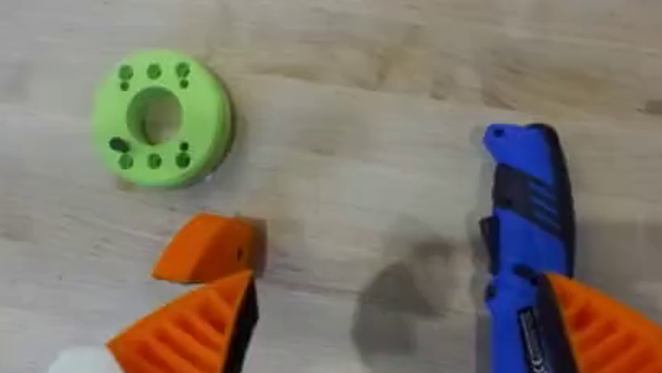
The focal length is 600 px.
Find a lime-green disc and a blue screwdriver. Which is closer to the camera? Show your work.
Lime-green disc: pixel (156, 72), depth: about 38.7 cm
Blue screwdriver: pixel (529, 225), depth: about 33.9 cm
Compare the depths: 33.9 < 38.7
Closer to the camera: blue screwdriver
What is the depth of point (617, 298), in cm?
37.0
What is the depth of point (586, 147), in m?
0.372
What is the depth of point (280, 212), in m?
0.391
